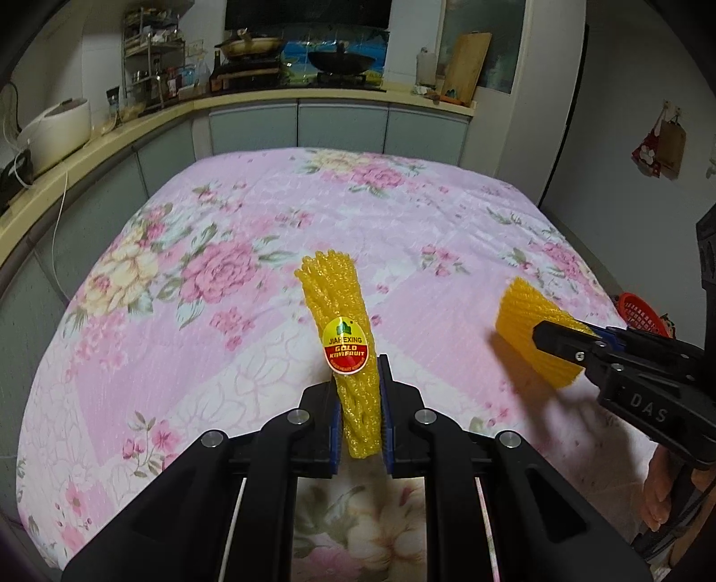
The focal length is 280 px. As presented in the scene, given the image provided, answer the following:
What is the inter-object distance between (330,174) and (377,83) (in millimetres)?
1332

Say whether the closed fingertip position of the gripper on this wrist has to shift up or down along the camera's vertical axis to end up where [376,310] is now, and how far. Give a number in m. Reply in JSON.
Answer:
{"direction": "up", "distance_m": 0.025}

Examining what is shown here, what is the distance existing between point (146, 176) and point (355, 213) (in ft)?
2.252

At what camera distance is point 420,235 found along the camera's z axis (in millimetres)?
290

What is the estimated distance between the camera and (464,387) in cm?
17.0

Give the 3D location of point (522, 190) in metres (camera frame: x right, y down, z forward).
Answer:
(0.709, -0.460, 0.962)

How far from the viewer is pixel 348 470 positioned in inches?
5.00

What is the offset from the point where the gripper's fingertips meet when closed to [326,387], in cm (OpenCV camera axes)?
(-1.0, -0.4, -3.9)

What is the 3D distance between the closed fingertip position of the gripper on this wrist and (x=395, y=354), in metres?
0.061

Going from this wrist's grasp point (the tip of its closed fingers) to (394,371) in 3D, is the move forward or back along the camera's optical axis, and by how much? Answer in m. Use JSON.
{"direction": "forward", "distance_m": 0.045}

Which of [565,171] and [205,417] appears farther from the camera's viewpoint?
[565,171]

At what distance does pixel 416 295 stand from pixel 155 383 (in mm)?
213

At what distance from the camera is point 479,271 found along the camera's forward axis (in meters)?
0.257

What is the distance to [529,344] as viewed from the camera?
0.158m

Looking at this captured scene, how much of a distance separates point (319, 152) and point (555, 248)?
0.404 m

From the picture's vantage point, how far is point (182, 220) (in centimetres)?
27.1

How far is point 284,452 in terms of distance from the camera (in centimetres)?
6.2

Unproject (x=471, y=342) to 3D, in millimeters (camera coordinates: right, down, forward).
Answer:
(87, 34, 196)

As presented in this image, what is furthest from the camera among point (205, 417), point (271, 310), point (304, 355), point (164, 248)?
point (164, 248)

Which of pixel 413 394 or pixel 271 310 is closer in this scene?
pixel 413 394

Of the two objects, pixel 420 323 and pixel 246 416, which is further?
pixel 420 323

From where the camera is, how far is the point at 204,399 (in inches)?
5.70

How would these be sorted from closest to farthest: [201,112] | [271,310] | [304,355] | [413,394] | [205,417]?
[413,394] → [205,417] → [304,355] → [271,310] → [201,112]

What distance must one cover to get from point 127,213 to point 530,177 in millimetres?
1412

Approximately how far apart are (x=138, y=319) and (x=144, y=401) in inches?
3.10

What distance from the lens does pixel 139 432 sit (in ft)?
0.387

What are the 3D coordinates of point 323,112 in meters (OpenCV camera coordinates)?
(-0.129, -0.716, 0.888)
